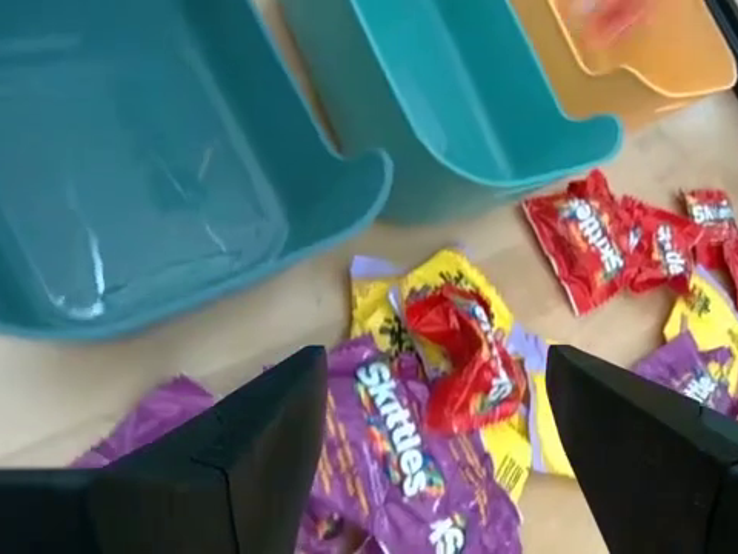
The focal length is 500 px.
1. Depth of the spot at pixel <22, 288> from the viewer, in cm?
19.0cm
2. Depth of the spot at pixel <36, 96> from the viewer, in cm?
21.5cm
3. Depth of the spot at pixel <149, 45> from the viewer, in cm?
24.3cm
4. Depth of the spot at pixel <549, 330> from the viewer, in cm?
30.5cm
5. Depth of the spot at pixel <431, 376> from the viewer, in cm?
22.5cm
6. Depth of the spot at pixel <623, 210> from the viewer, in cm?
33.3cm
